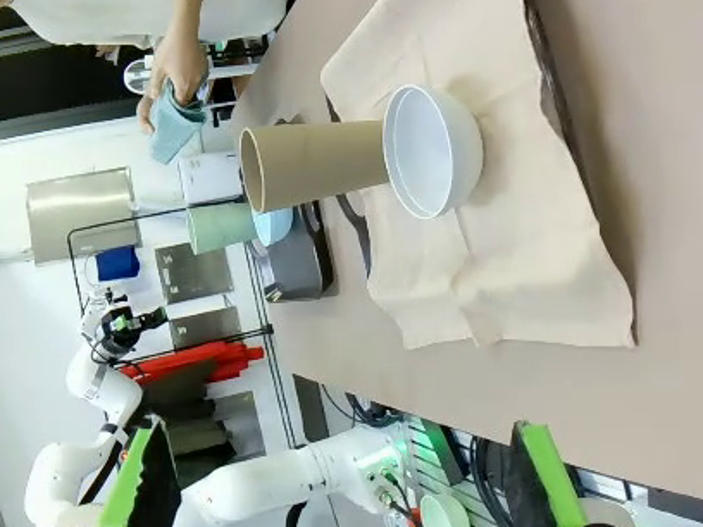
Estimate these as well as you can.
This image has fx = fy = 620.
The tall taupe-brown tumbler at column 316, row 167 lies at roughly 58 centimeters from the camera.
Point column 35, row 228 appears at a camera distance of 416 centimeters.
As for the beige cloth mat at column 531, row 233 and the mauve worktop at column 686, row 181, the farther away is the beige cloth mat.
